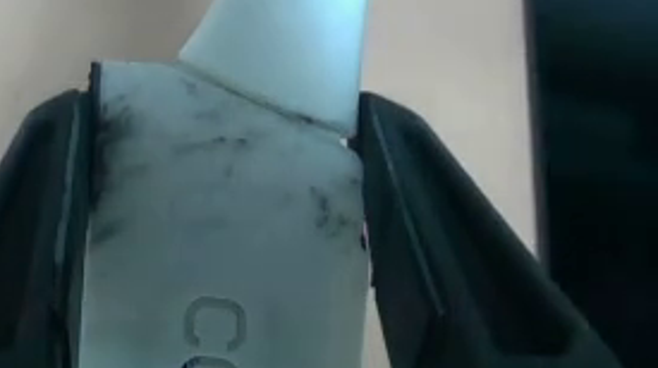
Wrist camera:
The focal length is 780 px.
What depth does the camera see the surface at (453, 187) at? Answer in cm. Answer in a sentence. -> The surface at (453, 187) appears at a camera distance of 10.7 cm.
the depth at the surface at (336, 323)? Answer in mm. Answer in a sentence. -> From the lens, the surface at (336, 323) is about 118 mm away.
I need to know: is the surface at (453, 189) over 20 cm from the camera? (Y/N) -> N
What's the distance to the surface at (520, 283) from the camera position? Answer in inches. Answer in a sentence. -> The depth of the surface at (520, 283) is 3.7 in.
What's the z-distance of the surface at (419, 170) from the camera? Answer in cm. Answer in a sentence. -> From where the picture was taken, the surface at (419, 170) is about 11.0 cm away.
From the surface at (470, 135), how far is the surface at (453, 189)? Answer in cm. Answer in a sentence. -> The actual distance between the surface at (470, 135) and the surface at (453, 189) is close to 21.6 cm.
